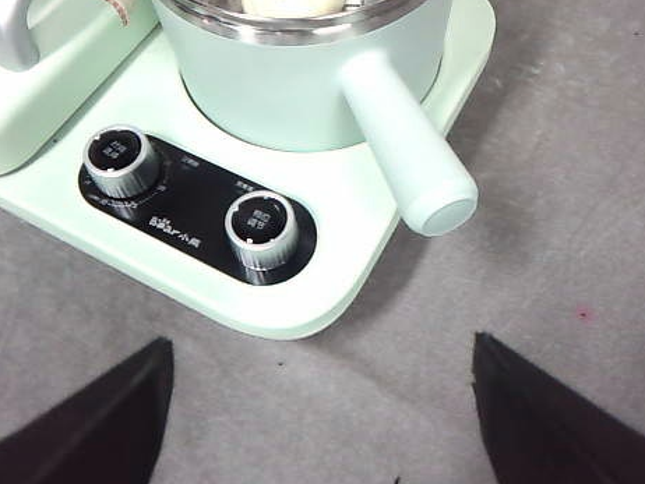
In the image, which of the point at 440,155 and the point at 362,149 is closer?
the point at 440,155

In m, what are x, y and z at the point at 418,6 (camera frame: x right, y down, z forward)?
(0.042, -0.103, 0.270)

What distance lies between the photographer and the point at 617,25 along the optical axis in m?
0.440

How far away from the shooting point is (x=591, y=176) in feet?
1.257

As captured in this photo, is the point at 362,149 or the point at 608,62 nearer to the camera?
the point at 362,149

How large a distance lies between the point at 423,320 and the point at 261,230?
110mm

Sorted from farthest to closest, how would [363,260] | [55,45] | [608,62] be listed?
[608,62], [55,45], [363,260]

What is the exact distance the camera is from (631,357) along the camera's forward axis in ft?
1.086

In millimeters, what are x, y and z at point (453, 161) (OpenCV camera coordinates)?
(52, -32, 249)

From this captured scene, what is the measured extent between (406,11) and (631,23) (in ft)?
0.841

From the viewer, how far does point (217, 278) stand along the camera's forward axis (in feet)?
0.986

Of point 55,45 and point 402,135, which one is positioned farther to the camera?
point 55,45

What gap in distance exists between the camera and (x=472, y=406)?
12.74 inches

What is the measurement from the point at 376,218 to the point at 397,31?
9.1 cm

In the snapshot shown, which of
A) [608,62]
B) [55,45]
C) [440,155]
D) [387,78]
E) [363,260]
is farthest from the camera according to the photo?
[608,62]

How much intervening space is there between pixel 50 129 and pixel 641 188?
340 mm

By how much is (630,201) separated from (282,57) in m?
0.231

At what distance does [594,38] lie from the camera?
43.5cm

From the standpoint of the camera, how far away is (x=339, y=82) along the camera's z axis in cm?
28.5

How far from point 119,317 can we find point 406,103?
0.201 metres

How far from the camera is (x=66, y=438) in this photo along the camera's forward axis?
8.5 cm

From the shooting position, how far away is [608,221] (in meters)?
0.369

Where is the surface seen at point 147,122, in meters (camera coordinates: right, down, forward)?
(-0.098, -0.067, 0.347)
